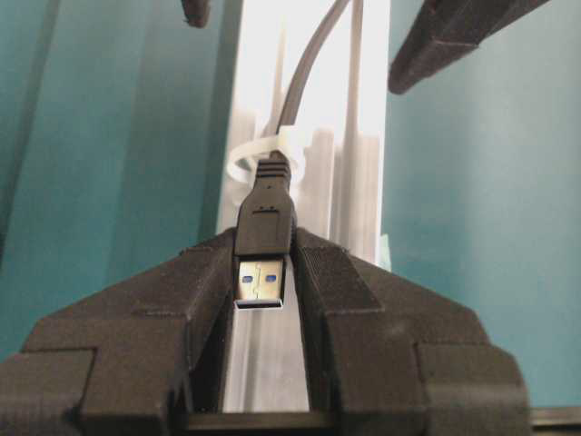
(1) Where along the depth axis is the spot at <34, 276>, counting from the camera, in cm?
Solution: about 22.4 cm
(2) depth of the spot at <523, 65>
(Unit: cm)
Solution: about 25.6 cm
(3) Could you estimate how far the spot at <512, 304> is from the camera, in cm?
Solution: about 22.9 cm
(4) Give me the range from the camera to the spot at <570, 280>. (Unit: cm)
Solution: about 23.2 cm
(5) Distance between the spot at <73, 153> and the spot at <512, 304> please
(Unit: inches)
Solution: about 7.4 in
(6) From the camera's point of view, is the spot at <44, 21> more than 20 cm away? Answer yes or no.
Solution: yes
